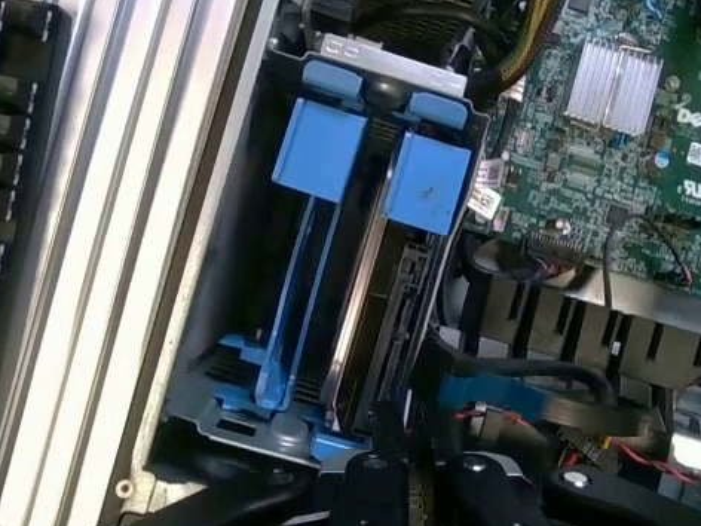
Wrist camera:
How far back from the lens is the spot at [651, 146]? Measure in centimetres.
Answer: 31.0
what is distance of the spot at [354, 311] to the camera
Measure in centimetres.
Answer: 18.2
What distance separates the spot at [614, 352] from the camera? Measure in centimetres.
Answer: 24.4
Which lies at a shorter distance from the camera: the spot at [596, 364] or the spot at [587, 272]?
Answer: spot at [596, 364]
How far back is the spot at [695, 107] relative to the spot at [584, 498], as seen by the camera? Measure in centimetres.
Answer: 21.9
